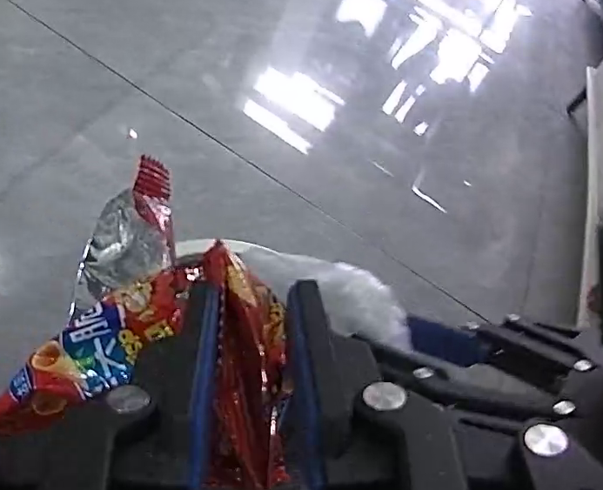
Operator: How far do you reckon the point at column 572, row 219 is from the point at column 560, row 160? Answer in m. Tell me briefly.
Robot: Close to 0.20 meters.
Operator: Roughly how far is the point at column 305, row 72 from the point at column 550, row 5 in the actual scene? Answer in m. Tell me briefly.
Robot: Best guess: 1.50 meters.
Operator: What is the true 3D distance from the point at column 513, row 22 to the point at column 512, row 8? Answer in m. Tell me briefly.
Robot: Roughly 0.12 meters.
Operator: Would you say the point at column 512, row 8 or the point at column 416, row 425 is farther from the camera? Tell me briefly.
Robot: I'd go with the point at column 512, row 8.
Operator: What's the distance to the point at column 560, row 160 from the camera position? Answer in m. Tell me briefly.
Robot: The point at column 560, row 160 sits about 1.26 meters away.
